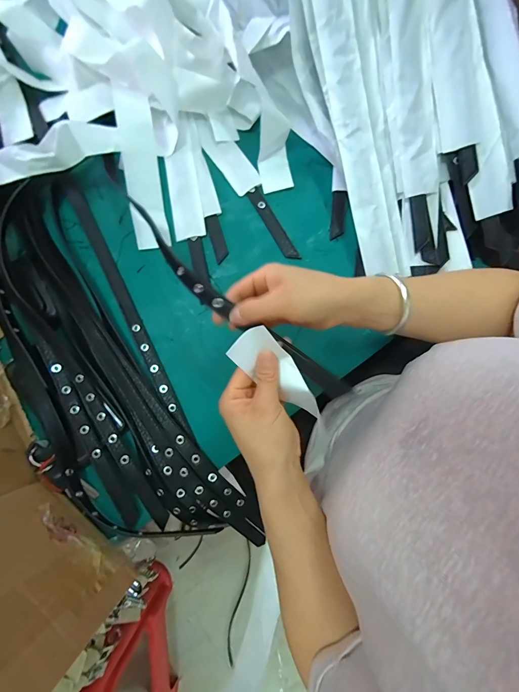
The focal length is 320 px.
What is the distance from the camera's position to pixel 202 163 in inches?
18.34

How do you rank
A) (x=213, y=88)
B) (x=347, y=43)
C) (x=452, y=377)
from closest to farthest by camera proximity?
(x=452, y=377) < (x=347, y=43) < (x=213, y=88)

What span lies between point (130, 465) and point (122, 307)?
207mm

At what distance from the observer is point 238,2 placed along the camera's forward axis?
45.8cm

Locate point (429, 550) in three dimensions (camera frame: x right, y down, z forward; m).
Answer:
(0.102, 0.123, 0.189)

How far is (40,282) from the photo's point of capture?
1.384 ft

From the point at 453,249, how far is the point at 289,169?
257 millimetres

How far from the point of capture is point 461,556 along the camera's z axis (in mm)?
175

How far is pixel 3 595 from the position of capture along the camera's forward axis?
0.848 ft

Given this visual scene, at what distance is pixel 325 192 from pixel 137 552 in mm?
545

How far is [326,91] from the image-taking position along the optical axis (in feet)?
1.323

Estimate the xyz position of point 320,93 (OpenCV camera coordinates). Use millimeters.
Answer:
(82, -336, 420)

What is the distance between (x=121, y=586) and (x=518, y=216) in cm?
64.1

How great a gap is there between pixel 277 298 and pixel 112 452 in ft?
0.916

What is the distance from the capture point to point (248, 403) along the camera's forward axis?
0.979ft

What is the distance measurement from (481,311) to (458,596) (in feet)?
0.827

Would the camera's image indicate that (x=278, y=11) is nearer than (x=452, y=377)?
No

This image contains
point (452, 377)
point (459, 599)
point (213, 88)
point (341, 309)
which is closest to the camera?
point (459, 599)

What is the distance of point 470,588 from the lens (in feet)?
0.538

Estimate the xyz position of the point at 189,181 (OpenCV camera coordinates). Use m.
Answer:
(-0.102, -0.241, 0.462)

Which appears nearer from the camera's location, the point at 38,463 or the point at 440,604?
the point at 440,604

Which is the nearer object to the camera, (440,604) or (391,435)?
(440,604)

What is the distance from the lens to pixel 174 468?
390 millimetres
